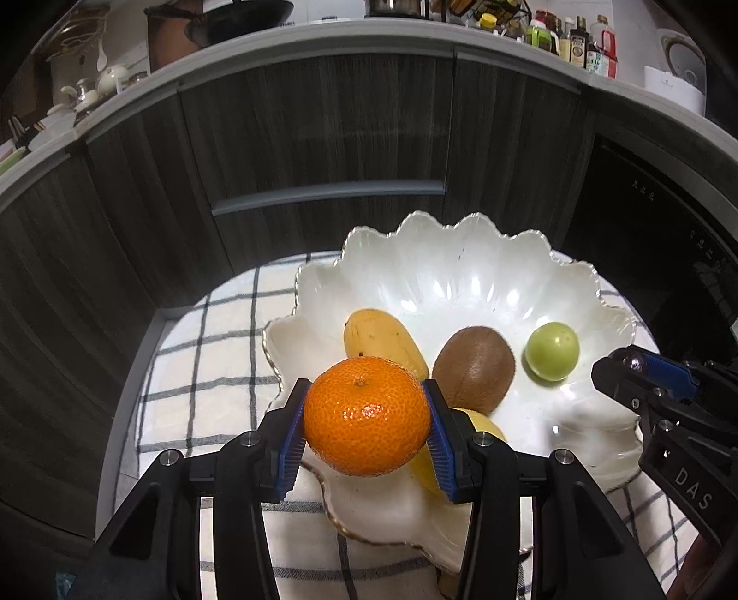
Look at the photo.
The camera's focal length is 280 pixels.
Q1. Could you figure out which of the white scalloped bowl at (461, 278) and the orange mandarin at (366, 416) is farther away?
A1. white scalloped bowl

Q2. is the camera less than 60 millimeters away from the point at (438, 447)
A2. No.

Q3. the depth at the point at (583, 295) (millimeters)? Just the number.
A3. 206

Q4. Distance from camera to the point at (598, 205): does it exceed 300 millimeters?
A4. Yes.

